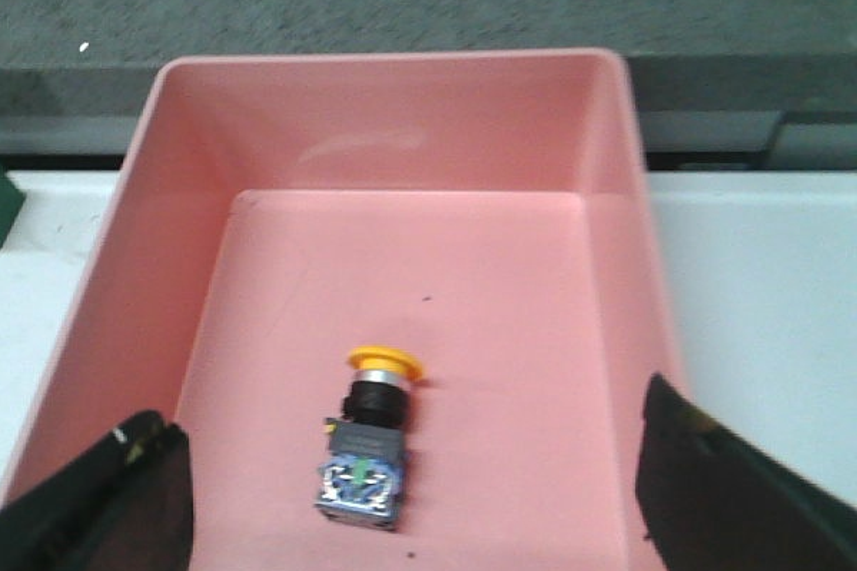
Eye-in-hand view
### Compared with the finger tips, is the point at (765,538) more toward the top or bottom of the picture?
bottom

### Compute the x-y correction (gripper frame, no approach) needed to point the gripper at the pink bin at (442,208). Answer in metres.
right: 0.02 and down: 0.05

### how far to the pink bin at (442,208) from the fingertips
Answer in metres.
0.32

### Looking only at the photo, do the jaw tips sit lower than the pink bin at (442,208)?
yes

